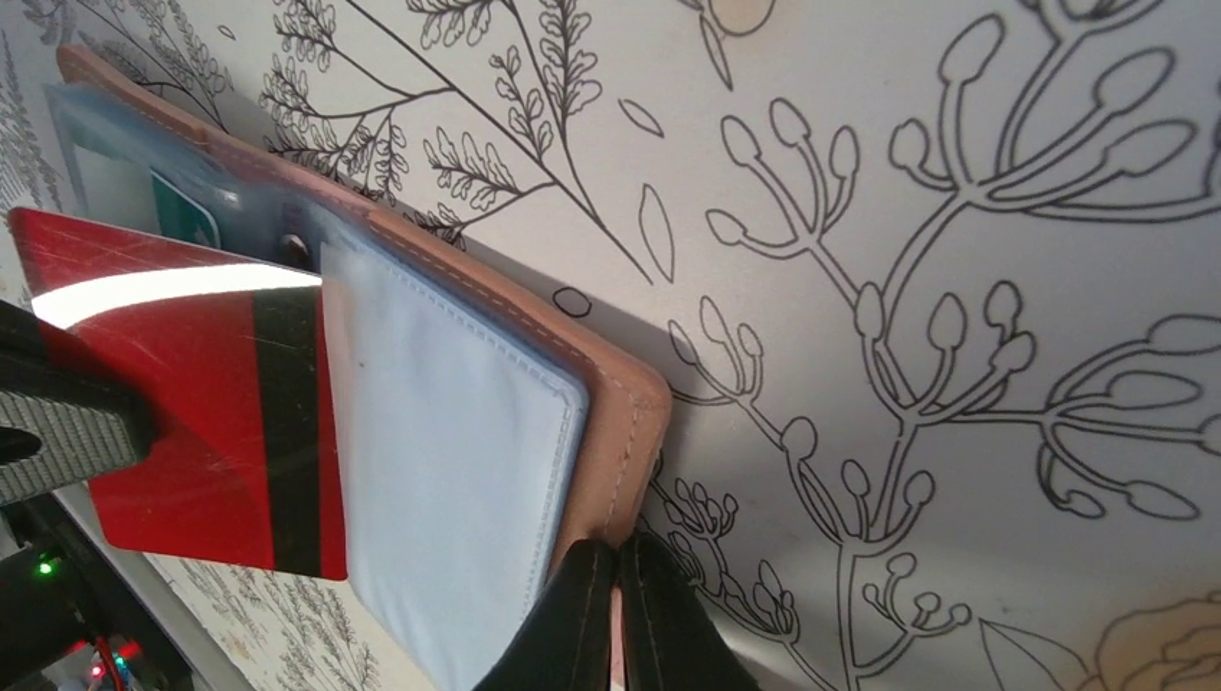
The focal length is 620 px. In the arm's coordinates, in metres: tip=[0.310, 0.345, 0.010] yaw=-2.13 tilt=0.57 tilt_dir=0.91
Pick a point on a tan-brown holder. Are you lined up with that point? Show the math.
Tan-brown holder: at (629, 392)
Spot straight below the gripper: (633, 562)
Offset right in the picture ≈ 0.003 m
Offset up in the picture ≈ 0.033 m
Picture right, in the arm's axes = (cos(yaw), sin(yaw)) = (cos(-2.13), sin(-2.13)) = (-0.531, -0.848)
Picture up, in the arm's axes = (-sin(yaw), cos(yaw)) = (0.848, -0.531)
Move = offset right × picture right + offset up × picture up = 0.003 × (-0.531, -0.848) + 0.033 × (0.848, -0.531) = (0.026, -0.020) m
New position = tip + move = (0.310, 0.345) + (0.026, -0.020) = (0.336, 0.325) m
Length of the move = √(0.026² + (-0.020)²) = 0.033 m
Lined up (within 0.02 m)? 0.033 ≥ 0.02, so no
